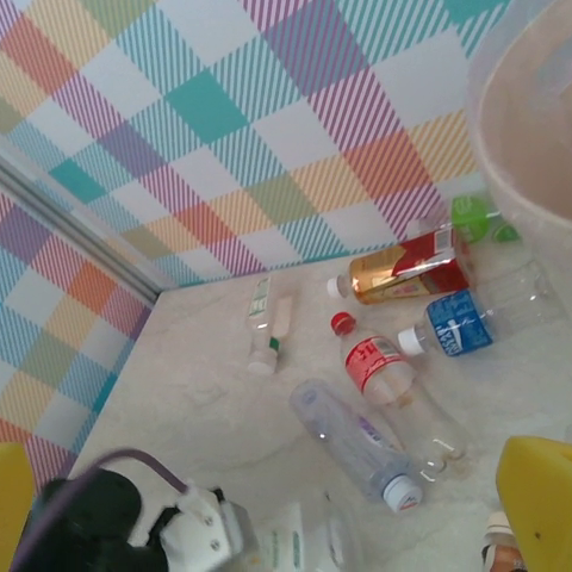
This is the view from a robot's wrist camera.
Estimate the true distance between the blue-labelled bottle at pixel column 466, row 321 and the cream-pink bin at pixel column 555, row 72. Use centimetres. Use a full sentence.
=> The distance of the blue-labelled bottle at pixel column 466, row 321 from the cream-pink bin at pixel column 555, row 72 is about 24 cm.
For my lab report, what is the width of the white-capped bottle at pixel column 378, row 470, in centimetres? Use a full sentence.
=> In reality, the white-capped bottle at pixel column 378, row 470 is 5 cm wide.
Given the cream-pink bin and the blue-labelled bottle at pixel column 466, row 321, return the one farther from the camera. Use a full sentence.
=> Of the pair the cream-pink bin and the blue-labelled bottle at pixel column 466, row 321, the one farther out is the blue-labelled bottle.
